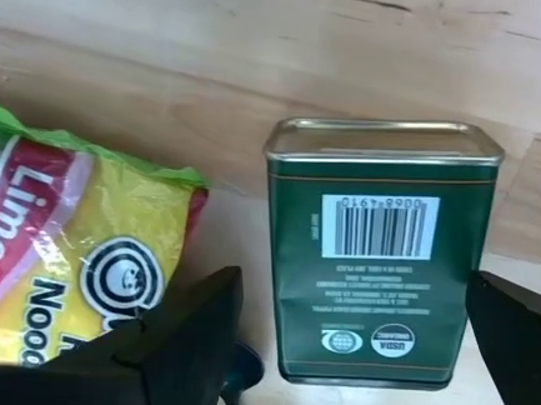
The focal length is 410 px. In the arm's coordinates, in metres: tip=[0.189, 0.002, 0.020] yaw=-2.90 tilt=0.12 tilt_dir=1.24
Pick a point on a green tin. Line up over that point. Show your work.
Green tin: at (375, 250)
Spot straight below the gripper: (357, 273)
Error right in the picture: about 0.004 m
Error up in the picture: about 0.007 m
Picture right, in the arm's axes = (cos(yaw), sin(yaw)) = (cos(-2.90), sin(-2.90)) = (-0.971, -0.239)
Picture up, in the arm's axes = (-sin(yaw), cos(yaw)) = (0.239, -0.971)
Move = error right * picture right + error up * picture up = 0.004 * (-0.971, -0.239) + 0.007 * (0.239, -0.971) = (-0.002, -0.008) m
New position = tip + move = (0.189, 0.002) + (-0.002, -0.008) = (0.187, -0.006) m
Distance to move = sqrt((-0.002)^2 + (-0.008)^2) = 0.008 m
Lined up to begin with (within 0.02 m)? 0.008 < 0.02, so yes
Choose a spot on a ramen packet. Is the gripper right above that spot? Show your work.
Ramen packet: at (38, 234)
Spot straight below the gripper: (357, 273)
Error right in the picture: about -0.091 m
Error up in the picture: about 0.009 m
Picture right, in the arm's axes = (cos(yaw), sin(yaw)) = (cos(-2.90), sin(-2.90)) = (-0.971, -0.239)
Picture up, in the arm's axes = (-sin(yaw), cos(yaw)) = (0.239, -0.971)
Move = error right * picture right + error up * picture up = -0.091 * (-0.971, -0.239) + 0.009 * (0.239, -0.971) = (0.091, 0.013) m
New position = tip + move = (0.189, 0.002) + (0.091, 0.013) = (0.280, 0.015) m
Distance to move = sqrt(0.091^2 + 0.013^2) = 0.092 m
Lined up (within 0.02 m)? 0.092 >= 0.02, so no
